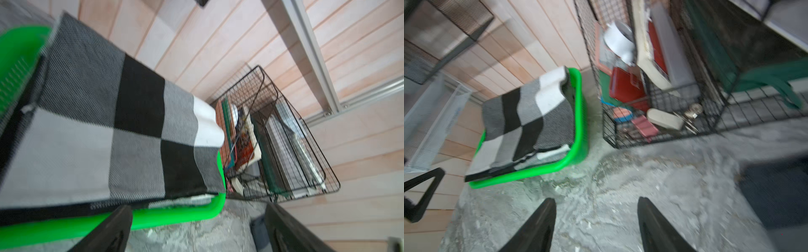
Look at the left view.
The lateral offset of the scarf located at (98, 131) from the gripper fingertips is 13.5 cm to the left.
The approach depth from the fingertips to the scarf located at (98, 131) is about 10.6 cm.
